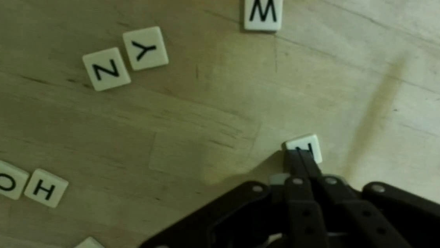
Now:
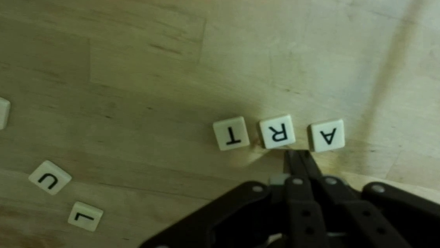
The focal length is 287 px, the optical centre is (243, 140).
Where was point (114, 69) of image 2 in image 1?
[172, 158]
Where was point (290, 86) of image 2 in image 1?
hidden
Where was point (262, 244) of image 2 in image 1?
on the gripper
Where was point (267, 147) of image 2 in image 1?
hidden
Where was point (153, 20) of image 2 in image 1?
[214, 121]
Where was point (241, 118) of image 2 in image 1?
hidden
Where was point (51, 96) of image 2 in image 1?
[109, 180]
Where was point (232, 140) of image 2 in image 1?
hidden
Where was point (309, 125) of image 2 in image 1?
hidden
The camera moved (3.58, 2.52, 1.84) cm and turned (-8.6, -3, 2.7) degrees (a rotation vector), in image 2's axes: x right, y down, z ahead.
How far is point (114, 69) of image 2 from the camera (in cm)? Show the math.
Same point in image 1: (172, 158)
Lens distortion: small
With the camera's turn undone = (172, 158) rotated by (8.6, 3, -2.7) degrees = (188, 118)
Disparity in x = 188 - 114 = 74 px
Pixels from centre = 188 - 243 = -55 px
Depth = (focal length * move right - pixels from centre * move ahead) / disparity = (287 * 3.58 - (-55) * 1.84) / 74 = (1027.46 - (-101.2)) / 74 = 1128.66 / 74 = 15.3 cm
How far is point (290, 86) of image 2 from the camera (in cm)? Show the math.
Same point in image 1: hidden, so can't triangulate
Estimated depth ~ 16.2 cm
